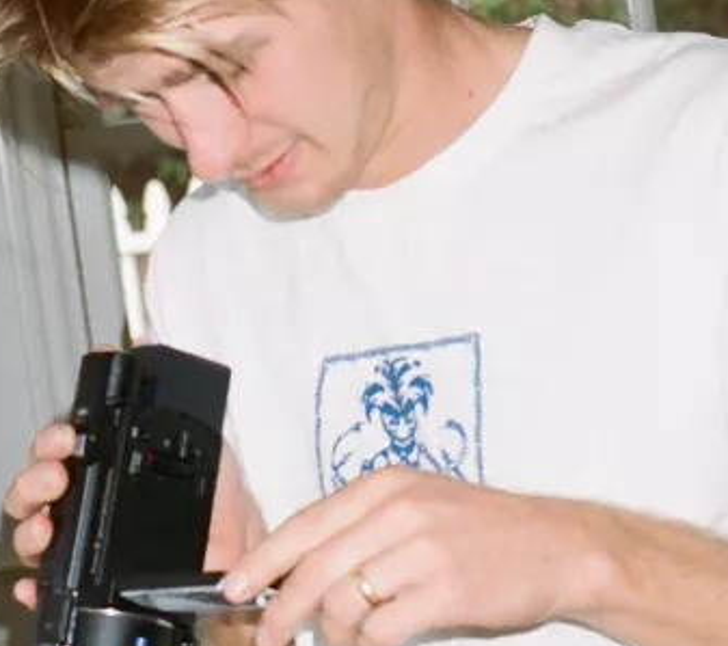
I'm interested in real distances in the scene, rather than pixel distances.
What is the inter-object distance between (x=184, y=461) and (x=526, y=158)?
266 mm

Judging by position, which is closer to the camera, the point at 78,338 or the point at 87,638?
the point at 87,638

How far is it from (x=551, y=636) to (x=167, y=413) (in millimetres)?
249

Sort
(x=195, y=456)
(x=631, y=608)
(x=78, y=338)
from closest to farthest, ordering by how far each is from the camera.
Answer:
(x=631, y=608), (x=195, y=456), (x=78, y=338)

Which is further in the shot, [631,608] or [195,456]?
[195,456]

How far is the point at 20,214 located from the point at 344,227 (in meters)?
1.41

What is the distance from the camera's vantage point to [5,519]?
2466mm

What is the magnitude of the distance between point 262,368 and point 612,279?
0.25m

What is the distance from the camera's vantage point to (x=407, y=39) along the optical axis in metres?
1.07

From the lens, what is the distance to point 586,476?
98 centimetres

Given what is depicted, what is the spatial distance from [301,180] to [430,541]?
0.97 ft

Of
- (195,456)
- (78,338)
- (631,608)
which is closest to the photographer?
(631,608)

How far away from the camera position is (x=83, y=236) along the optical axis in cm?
252

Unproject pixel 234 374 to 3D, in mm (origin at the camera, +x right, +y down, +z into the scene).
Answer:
(-83, 33, 1147)

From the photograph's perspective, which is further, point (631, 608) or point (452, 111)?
point (452, 111)

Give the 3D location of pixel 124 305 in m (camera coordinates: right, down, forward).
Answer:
(-0.34, -0.03, 2.55)

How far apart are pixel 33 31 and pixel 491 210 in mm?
283

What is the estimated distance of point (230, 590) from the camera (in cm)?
86

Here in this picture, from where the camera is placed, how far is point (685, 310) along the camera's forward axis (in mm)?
968

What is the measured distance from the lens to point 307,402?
3.62ft

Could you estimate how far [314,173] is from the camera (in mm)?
1027

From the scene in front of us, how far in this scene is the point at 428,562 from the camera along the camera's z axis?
2.63 ft

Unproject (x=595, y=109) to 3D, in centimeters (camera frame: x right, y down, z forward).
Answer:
(14, -13, 103)
